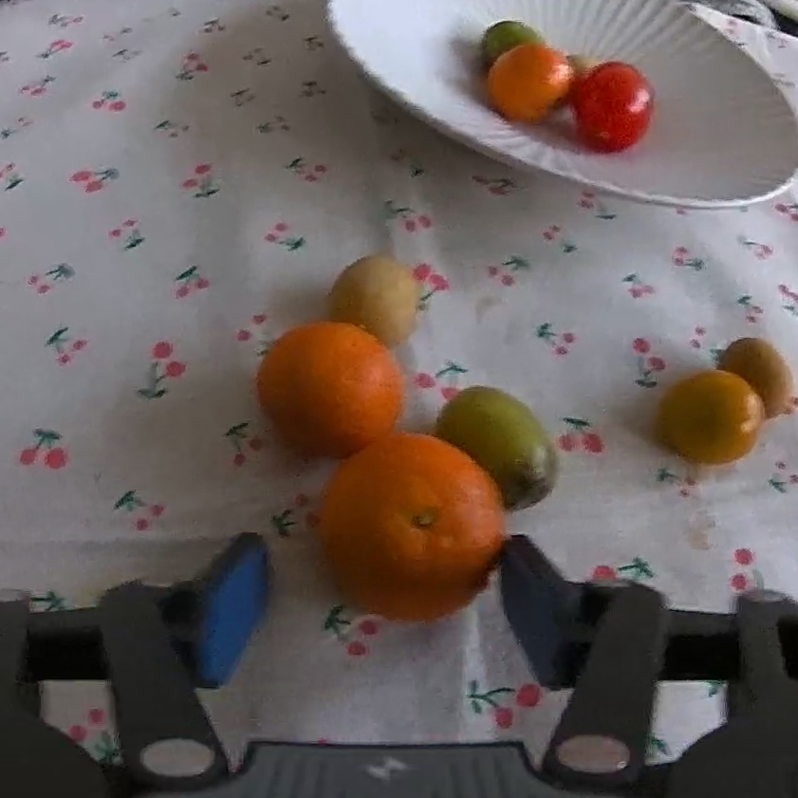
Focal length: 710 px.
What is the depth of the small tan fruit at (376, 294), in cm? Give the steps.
True size ~ 2.5 cm
Edges: (338, 277), (417, 314)
Size in the image = sqrt((417 - 338)**2 + (314 - 277)**2) = 87 px
Depth = focal length * true size / size in the image = 710 * 2.5 / 87 = 20.4 cm
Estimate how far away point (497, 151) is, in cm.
21.2
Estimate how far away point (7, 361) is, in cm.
19.3
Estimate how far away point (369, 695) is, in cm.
15.6
